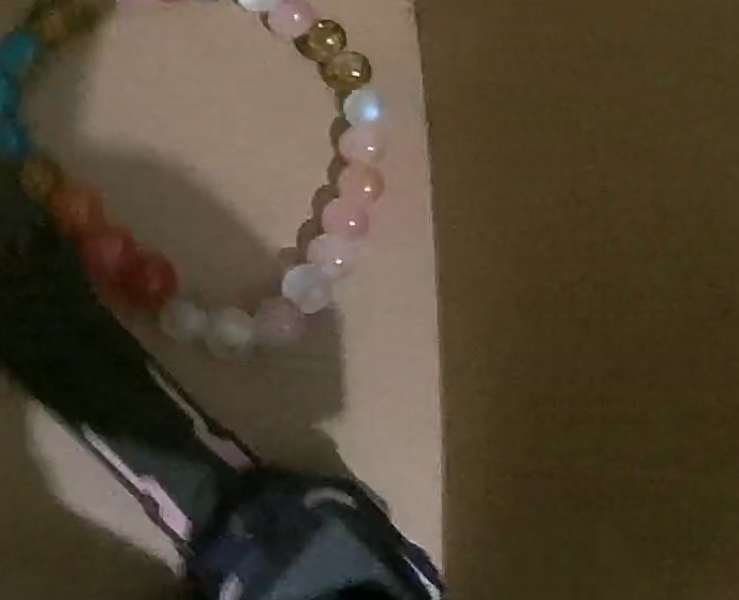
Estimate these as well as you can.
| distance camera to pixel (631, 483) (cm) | 11.5 |
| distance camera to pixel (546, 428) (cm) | 13.1 |
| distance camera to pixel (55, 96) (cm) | 11.1 |
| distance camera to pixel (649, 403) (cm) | 11.4 |
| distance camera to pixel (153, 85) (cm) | 12.3 |
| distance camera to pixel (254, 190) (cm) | 13.2 |
